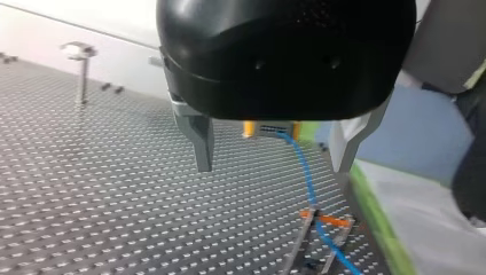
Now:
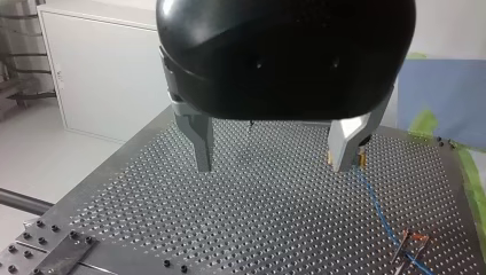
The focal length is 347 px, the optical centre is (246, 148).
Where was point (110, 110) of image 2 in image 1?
out of view
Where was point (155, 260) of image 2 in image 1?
out of view
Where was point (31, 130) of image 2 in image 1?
out of view
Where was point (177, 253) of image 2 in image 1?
out of view
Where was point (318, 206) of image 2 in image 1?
[164, 209]
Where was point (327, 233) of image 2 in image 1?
[172, 248]
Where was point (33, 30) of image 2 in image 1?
out of view
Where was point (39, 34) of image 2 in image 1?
out of view
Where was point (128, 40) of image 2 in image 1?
out of view
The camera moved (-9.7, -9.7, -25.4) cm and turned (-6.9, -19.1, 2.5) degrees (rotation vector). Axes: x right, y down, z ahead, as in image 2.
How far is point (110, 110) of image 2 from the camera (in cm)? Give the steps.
In image 1: out of view, so can't triangulate
Depth by eye ≈ 204.1 cm
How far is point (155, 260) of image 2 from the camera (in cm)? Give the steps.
In image 1: out of view, so can't triangulate
Depth by eye ≈ 57.0 cm
